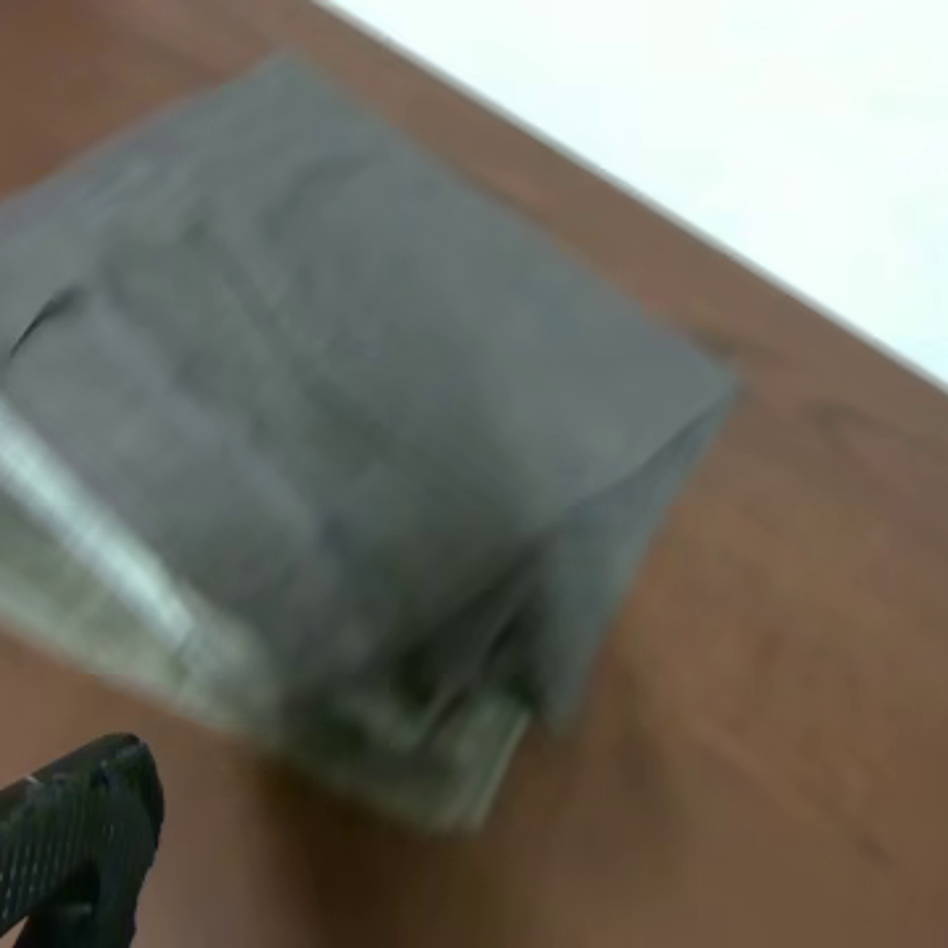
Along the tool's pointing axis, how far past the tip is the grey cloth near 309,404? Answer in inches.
9.6
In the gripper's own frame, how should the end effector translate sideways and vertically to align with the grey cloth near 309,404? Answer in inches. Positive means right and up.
(-4.0, -2.0)
